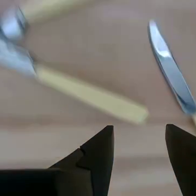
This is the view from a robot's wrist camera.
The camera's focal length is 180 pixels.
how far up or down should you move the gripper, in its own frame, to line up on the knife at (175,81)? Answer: up 1.2 centimetres
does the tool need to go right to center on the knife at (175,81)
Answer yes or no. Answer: yes
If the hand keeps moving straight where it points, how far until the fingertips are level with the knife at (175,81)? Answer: 7.6 centimetres
